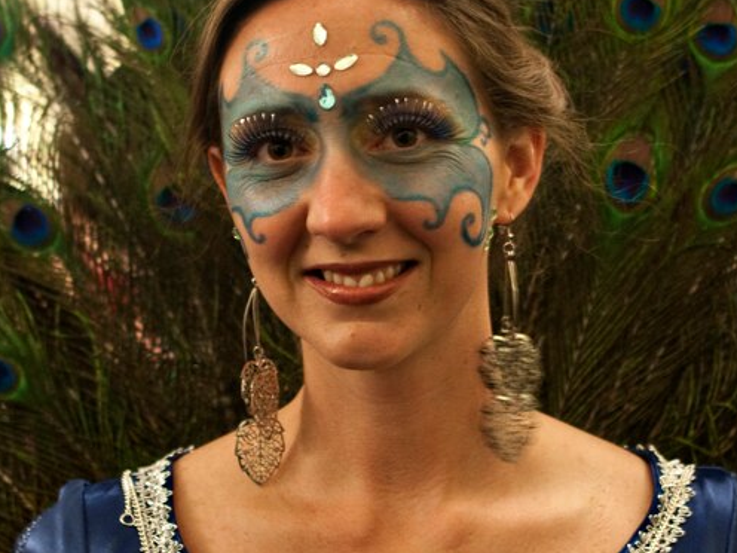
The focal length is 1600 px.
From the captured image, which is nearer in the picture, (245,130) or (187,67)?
(245,130)

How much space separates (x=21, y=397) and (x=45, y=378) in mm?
36

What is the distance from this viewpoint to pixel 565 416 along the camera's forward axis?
6.32ft

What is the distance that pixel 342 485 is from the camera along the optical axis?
1290 millimetres

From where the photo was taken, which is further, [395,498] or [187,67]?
[187,67]

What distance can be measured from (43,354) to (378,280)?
2.76 ft

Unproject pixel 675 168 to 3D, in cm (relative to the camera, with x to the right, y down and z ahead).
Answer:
(36, -13, 190)

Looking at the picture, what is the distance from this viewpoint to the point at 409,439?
1268 mm

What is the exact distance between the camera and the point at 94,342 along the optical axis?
193 cm

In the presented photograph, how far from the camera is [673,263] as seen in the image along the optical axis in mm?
1902

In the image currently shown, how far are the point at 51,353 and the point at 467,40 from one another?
0.87 meters

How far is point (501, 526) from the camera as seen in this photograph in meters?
1.28

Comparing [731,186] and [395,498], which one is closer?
[395,498]

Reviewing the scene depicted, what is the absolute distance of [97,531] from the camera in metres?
1.33

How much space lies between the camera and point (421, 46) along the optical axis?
1221mm

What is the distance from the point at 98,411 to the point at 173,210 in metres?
0.26

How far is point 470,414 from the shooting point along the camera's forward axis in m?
1.28

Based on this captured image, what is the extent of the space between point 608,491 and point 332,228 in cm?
35

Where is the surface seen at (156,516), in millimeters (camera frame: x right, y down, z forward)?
(-175, 198, 1323)

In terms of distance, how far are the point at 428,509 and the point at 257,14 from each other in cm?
41

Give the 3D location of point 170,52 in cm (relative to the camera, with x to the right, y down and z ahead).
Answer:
(-24, -27, 193)
